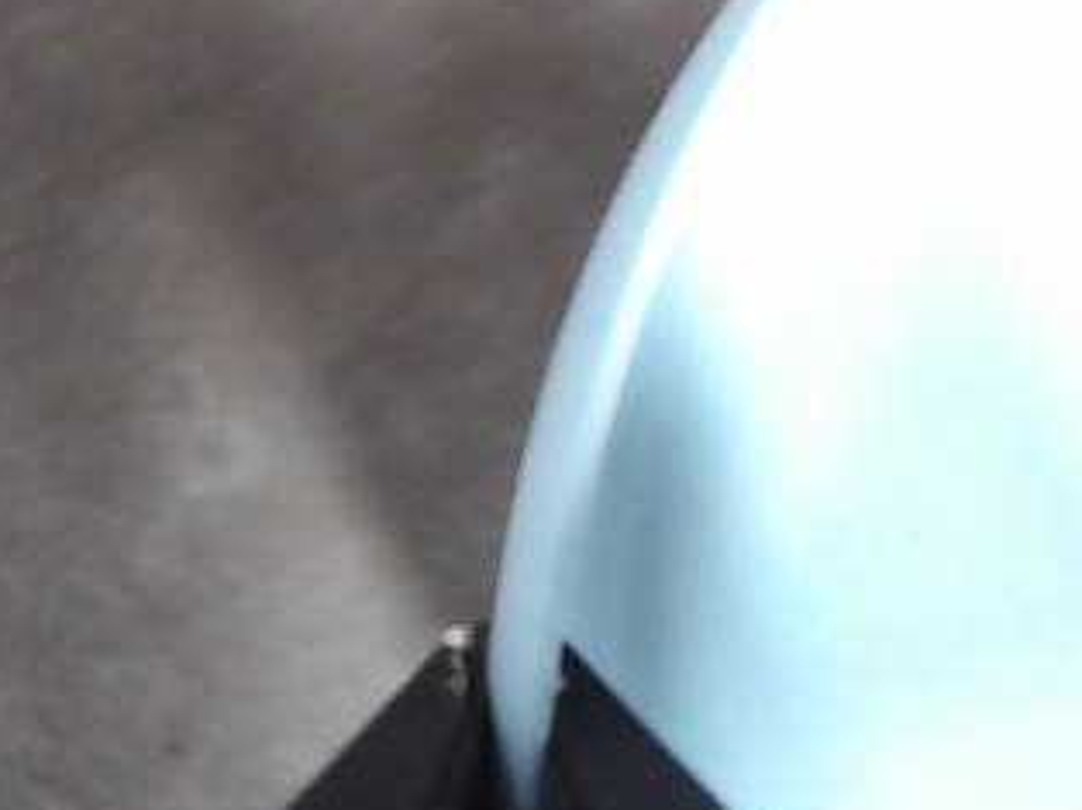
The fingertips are 12.0 cm off the floor.
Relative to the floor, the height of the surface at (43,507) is 0.0 cm.
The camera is 25.5 cm above the floor.
